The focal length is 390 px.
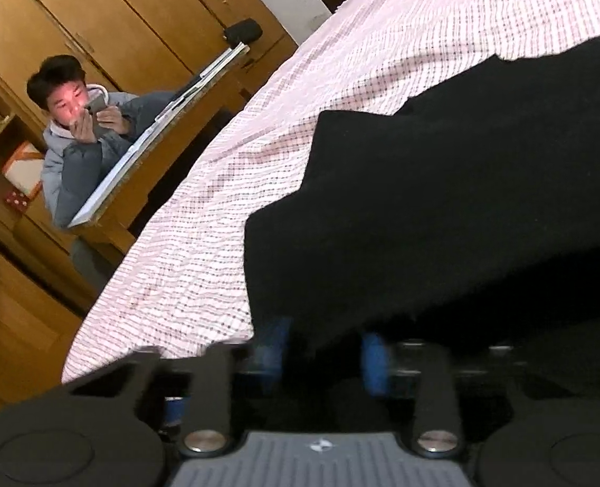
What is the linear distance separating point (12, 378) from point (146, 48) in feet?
6.74

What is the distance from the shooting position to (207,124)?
100.0 cm

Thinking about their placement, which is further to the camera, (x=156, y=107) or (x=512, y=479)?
(x=156, y=107)

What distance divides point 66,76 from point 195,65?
1177 mm

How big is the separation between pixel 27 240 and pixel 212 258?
209.2 centimetres

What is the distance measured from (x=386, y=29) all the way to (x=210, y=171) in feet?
1.13

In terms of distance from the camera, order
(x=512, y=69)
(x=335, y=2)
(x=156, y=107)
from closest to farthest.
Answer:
(x=512, y=69) < (x=156, y=107) < (x=335, y=2)

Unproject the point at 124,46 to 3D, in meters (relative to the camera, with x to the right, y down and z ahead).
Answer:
(-0.997, -1.088, 1.882)

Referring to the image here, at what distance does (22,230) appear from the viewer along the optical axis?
6.038 feet

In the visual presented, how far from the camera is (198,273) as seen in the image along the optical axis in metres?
0.37

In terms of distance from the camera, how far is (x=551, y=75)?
0.21m

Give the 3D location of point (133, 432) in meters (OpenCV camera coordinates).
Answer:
(-0.029, 0.032, 0.058)

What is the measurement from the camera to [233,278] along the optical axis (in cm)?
31.3

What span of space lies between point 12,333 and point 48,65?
60.08 inches

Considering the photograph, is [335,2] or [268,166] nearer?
[268,166]

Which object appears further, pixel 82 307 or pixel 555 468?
pixel 82 307

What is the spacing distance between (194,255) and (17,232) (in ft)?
6.79

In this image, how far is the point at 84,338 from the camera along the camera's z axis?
0.48 meters

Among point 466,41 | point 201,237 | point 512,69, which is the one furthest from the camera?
point 201,237

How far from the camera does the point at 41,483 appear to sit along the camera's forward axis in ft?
0.14

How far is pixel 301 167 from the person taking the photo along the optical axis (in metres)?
0.38

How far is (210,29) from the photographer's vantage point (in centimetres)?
220.7

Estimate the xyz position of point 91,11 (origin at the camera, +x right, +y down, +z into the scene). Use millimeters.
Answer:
(-1188, -1274, 1725)
